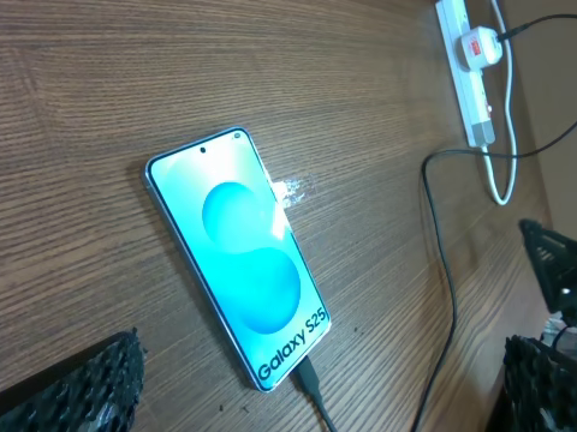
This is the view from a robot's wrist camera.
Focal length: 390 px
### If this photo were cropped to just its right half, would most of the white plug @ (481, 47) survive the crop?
Yes

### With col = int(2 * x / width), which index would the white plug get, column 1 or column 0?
Column 1

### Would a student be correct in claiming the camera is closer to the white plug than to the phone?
No

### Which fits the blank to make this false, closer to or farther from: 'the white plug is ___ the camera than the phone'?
Closer to

